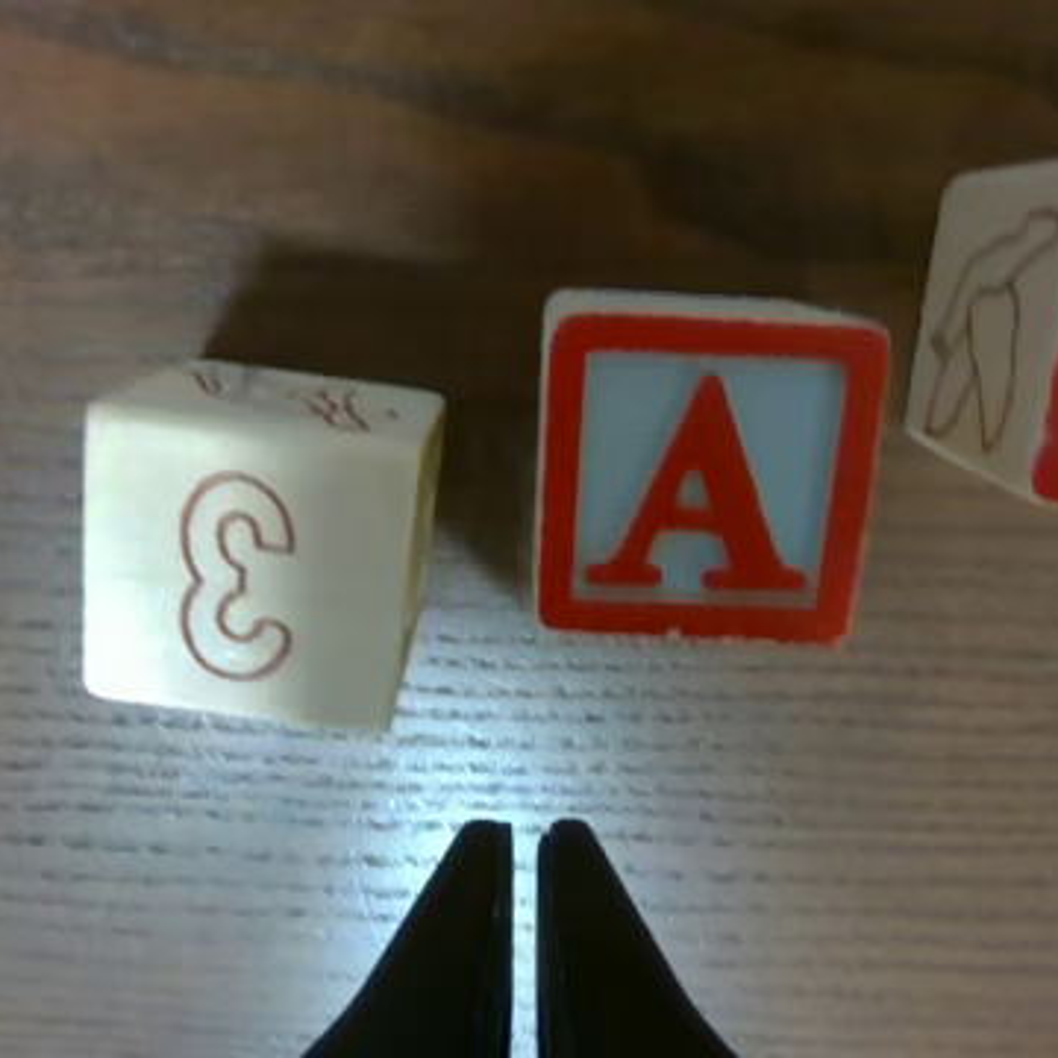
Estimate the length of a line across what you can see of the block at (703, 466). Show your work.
Actual span ~ 2.9 cm
Edge pixels: (543, 457), (871, 476)
Span in the image = sqrt((871 - 543)**2 + (476 - 457)**2) = 329 px
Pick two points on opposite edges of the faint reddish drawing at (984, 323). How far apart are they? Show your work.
Actual span ~ 2.0 cm
Edge pixels: (954, 430), (1011, 233)
Span in the image = sqrt((1011 - 954)**2 + (430 - 233)**2) = 205 px
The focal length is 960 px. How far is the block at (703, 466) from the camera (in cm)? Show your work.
Depth = focal length * actual span / span in the image = 960 * 2.9 / 329 = 8.5 cm
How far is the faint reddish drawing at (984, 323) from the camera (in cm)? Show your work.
Depth = focal length * actual span / span in the image = 960 * 2.0 / 205 = 9.4 cm
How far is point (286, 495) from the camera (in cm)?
8.6
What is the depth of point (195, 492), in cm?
8.5
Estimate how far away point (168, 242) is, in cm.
10.8
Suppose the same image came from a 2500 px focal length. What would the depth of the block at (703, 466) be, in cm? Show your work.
Depth = focal length * actual span / span in the image = 2500 * 2.9 / 329 = 22.0 cm
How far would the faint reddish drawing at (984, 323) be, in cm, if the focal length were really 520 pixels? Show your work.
Depth = focal length * actual span / span in the image = 520 * 2.0 / 205 = 5.1 cm
